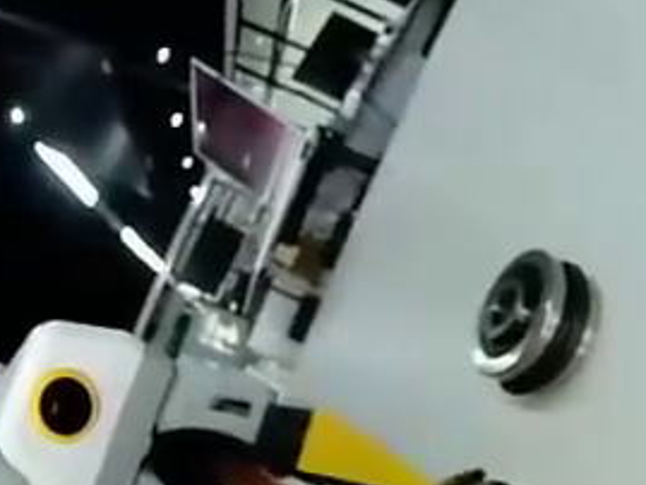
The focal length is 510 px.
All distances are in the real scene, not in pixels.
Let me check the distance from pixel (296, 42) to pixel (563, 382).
488.4 cm
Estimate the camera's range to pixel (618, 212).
14.0 cm
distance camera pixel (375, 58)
260.3 cm
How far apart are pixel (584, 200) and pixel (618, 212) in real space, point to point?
2.4 cm
